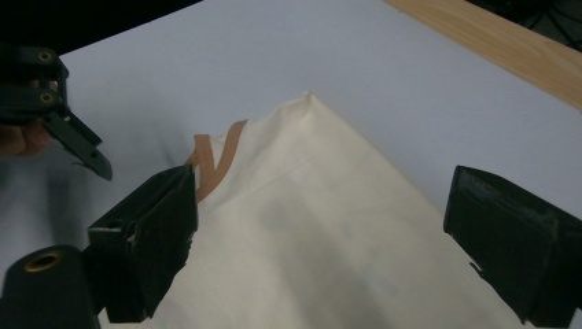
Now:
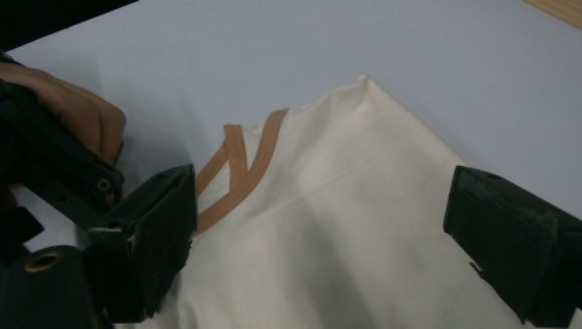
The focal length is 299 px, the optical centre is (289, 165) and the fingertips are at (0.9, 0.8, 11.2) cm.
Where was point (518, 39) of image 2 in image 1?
[431, 60]
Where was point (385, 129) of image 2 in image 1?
[325, 133]
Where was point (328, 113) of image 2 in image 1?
[280, 122]
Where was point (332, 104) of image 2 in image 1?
[283, 115]
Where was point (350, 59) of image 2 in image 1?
[297, 79]
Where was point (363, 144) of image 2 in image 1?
[307, 146]
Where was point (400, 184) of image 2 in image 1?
[335, 175]
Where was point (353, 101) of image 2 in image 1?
[300, 112]
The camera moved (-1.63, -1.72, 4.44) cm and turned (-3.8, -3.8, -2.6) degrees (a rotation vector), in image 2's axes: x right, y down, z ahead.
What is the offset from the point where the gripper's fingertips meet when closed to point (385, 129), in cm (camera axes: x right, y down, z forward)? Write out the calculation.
In image 1: (325, 133)
Lens distortion: small
Without the rotation = (325, 133) rotated by (3.8, 3.8, 2.6) degrees = (348, 114)
Parallax in x = 348 - 385 = -37 px
Pixels from centre = 348 - 289 = 59 px
Depth = (focal length * move right - pixels from centre * move ahead) / parallax = (299 * (-1.63) - 59 * 4.44) / (-37) = (-487.37 - 261.96) / (-37) = -749.33 / (-37) = 20.3 cm
Right of the camera = (x - centre x) * depth / focal length = (385 - 289) * 20.3 / 299 = 6.5 cm
Down from the camera = (y - centre y) * depth / focal length = (129 - 165) * 20.3 / 299 = -2.4 cm
Offset = (right, down, depth) - fingertips = (6.5, -2.4, 20.3) - (0.9, 0.8, 11.2) = (5.6, -3.2, 9.1) cm
Between the fingers? no
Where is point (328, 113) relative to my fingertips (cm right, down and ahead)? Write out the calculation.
In image 1: (280, 122)
Lens distortion: small
Without the rotation = (280, 122) rotated by (3.8, 3.8, 2.6) degrees = (302, 102)
Parallax in x = 302 - 328 = -26 px
Pixels from centre = 302 - 289 = 13 px
Depth = (focal length * move right - pixels from centre * move ahead) / parallax = (299 * (-1.63) - 13 * 4.44) / (-26) = (-487.37 - 57.72) / (-26) = -545.09 / (-26) = 21.0 cm
Right of the camera = (x - centre x) * depth / focal length = (328 - 289) * 21.0 / 299 = 2.7 cm
Down from the camera = (y - centre y) * depth / focal length = (113 - 165) * 21.0 / 299 = -3.7 cm
Offset = (right, down, depth) - fingertips = (2.7, -3.7, 21.0) - (0.9, 0.8, 11.2) = (1.8, -4.5, 9.8) cm
Between the fingers? no
